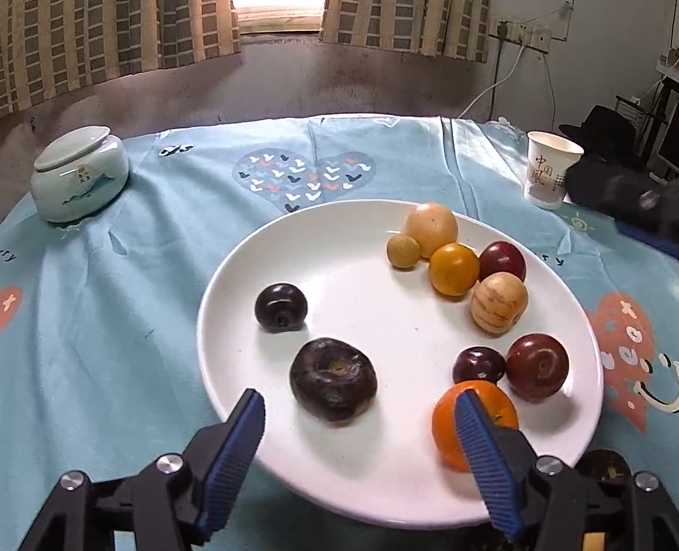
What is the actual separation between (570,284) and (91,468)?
393mm

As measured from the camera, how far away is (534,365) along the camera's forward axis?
6.87 inches

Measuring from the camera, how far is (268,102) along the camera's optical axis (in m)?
0.939

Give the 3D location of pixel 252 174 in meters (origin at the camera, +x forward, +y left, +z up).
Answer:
(0.401, 0.102, 0.119)

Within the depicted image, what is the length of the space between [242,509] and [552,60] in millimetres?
1411

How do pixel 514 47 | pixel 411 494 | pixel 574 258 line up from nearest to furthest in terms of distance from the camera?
pixel 411 494 < pixel 574 258 < pixel 514 47

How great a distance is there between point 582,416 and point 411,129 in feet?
1.554

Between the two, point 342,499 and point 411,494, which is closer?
point 342,499

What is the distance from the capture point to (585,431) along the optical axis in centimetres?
14.6

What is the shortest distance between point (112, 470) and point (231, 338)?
0.109 meters

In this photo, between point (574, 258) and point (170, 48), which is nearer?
point (574, 258)

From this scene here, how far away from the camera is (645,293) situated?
26.9cm

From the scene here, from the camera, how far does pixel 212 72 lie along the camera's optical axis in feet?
2.770

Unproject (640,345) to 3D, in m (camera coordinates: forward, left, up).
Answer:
(0.224, -0.258, -0.055)

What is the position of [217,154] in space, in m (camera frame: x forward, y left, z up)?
(0.429, 0.159, 0.157)

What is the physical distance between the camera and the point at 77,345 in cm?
21.1

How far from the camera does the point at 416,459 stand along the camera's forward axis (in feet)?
0.536

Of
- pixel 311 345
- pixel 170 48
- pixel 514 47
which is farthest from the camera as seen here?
pixel 514 47

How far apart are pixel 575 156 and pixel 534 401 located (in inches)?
11.85

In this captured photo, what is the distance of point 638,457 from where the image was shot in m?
0.154

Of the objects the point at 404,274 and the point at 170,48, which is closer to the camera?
the point at 404,274

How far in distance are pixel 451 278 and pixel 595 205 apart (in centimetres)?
14.1

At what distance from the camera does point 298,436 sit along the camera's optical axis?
0.169m
